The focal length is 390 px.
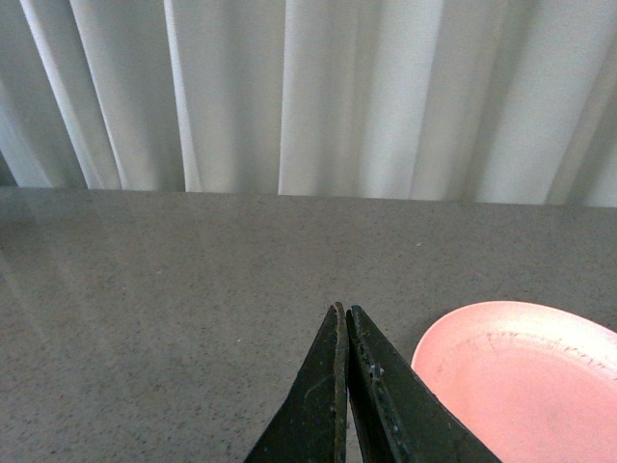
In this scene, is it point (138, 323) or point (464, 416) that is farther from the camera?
point (138, 323)

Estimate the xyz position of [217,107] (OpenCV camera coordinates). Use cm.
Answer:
(-12.9, -18.4, 54.5)

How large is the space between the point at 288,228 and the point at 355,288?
15.7 centimetres

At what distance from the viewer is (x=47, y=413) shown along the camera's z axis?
31.4 centimetres

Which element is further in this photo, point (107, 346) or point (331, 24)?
point (331, 24)

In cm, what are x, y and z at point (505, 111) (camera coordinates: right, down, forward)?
(27.9, -17.7, 53.8)

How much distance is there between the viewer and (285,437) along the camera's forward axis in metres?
0.059

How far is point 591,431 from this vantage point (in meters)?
0.296

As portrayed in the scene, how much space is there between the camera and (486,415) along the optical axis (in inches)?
12.08

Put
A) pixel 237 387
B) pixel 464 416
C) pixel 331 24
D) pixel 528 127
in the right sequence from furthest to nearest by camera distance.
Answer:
1. pixel 528 127
2. pixel 331 24
3. pixel 237 387
4. pixel 464 416

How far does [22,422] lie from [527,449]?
396 millimetres

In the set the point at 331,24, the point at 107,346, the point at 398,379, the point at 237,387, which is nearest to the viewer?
the point at 398,379

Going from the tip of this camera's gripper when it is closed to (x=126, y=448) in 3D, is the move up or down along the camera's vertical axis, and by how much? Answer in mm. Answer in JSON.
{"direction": "down", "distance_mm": 139}

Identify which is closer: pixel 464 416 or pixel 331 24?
pixel 464 416

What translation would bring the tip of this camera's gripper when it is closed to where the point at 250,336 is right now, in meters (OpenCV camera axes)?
(-0.066, 0.077, 0.282)

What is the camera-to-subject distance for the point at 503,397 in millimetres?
319

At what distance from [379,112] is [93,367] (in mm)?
461

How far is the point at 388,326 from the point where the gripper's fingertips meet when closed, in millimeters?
307

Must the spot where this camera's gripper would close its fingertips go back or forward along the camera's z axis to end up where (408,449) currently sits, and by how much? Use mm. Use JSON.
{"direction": "back", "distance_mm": 45}

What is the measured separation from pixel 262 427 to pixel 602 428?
265 millimetres

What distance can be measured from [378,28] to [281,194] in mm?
275

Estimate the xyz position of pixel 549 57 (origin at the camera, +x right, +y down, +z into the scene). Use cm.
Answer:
(30.8, -22.9, 48.7)

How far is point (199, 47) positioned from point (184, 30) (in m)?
0.025

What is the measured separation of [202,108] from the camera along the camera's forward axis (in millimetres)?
541

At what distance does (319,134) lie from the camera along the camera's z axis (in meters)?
0.564

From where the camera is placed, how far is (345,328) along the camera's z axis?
8.7 centimetres

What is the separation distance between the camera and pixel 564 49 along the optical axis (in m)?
0.478
